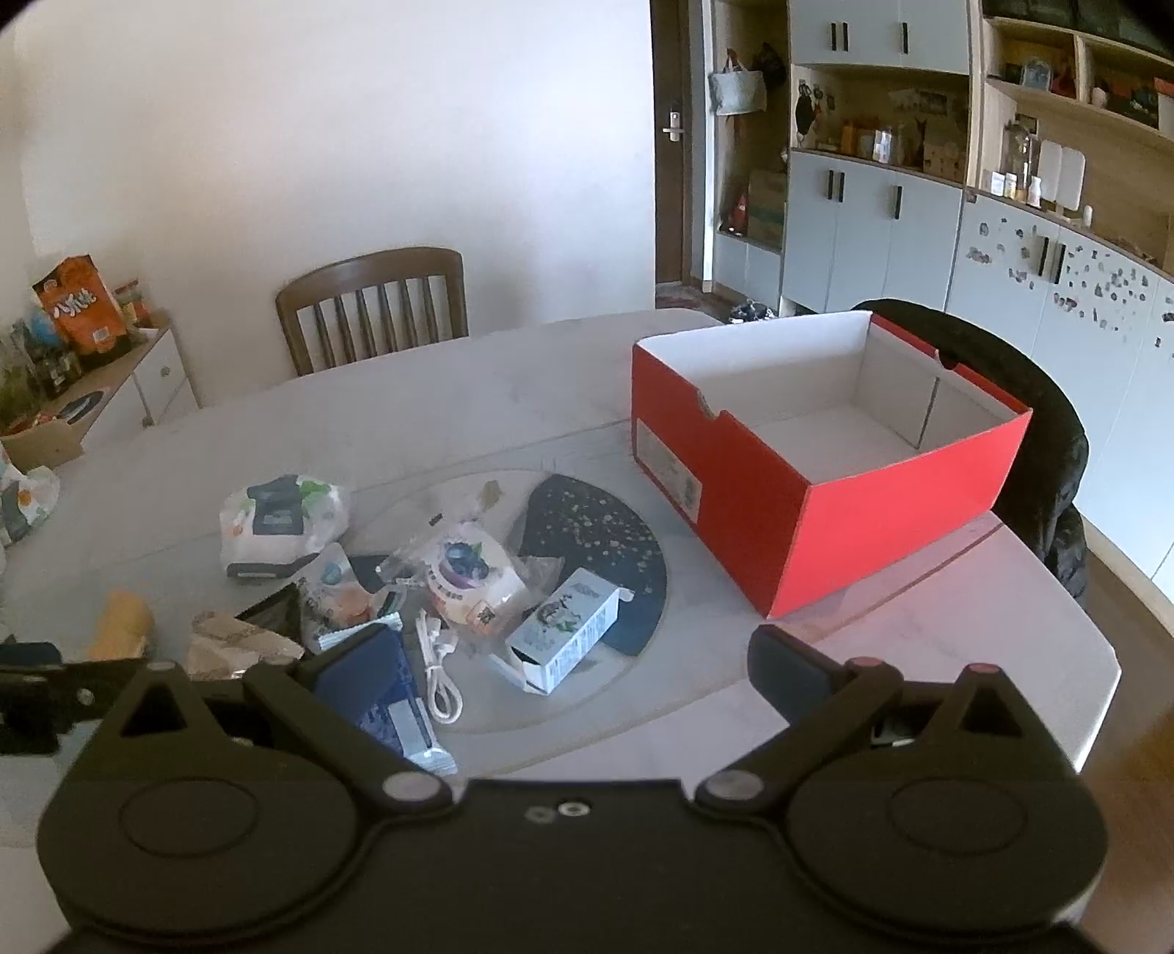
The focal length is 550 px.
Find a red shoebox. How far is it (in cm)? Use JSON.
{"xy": [817, 448], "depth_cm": 47.3}
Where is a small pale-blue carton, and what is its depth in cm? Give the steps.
Position in the image: (569, 624)
Edges: (522, 672), (608, 581)
Apparent span = √((608 - 522)² + (672 - 581)²) = 125 px
True span ≈ 7.3 cm
Depth = focal length · true span / apparent span = 550 · 7.3 / 125 = 32.1 cm
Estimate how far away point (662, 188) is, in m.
2.870
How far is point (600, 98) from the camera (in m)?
1.088
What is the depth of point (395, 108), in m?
0.943
